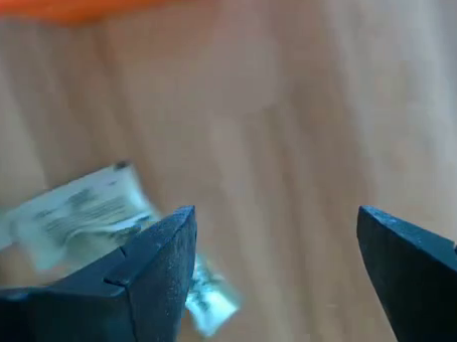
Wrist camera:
The gripper's vertical error to the orange bin near (67, 1), expressed in its own frame, is 0.068 m up.
Along the gripper's pointing direction, the orange bin near (67, 1) lies ahead of the fingertips by 0.027 m.
The off-center distance of the small packet near (212, 305) from the gripper centerline is 0.031 m left.
The left/right displacement of the orange bin near (67, 1) relative to the tool tip is 0.073 m left.
In the gripper's forward direction, the gap from the tips to the small packet near (212, 305) measures 0.044 m.
